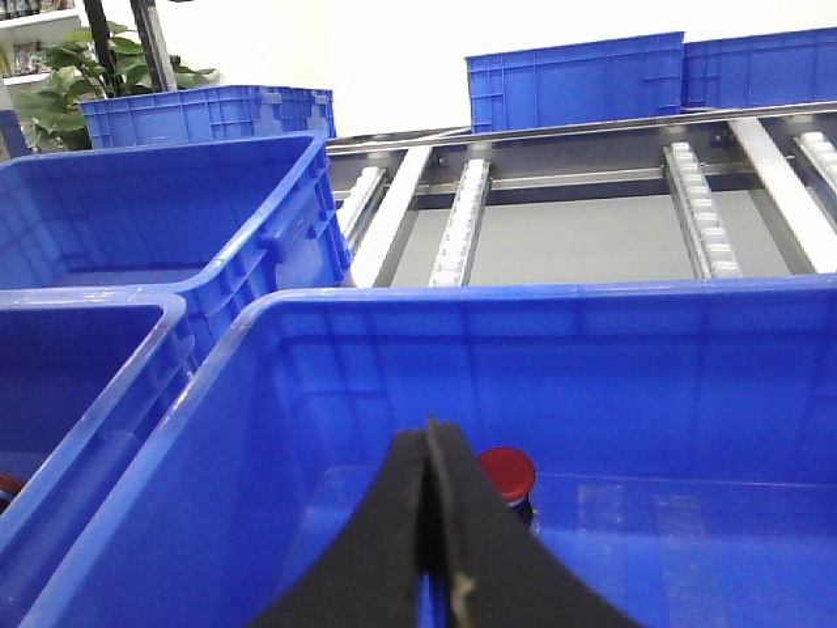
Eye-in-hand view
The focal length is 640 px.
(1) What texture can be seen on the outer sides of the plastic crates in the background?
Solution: The outer sides have raised ribs that form a grid-like pattern.
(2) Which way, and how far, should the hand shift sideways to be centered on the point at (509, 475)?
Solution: Right: 5 cm.
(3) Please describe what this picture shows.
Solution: A dark gripper reaches into a blue plastic bin holding a red-topped item, with more blue crates, a metal rack with rollers and a leafy green plant in the background.
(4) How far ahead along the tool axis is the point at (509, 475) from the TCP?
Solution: 21 cm.
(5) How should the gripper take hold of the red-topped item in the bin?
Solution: Gently, by its sides
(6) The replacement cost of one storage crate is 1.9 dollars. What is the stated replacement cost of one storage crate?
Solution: The stated replacement cost is 1.9 dollars.
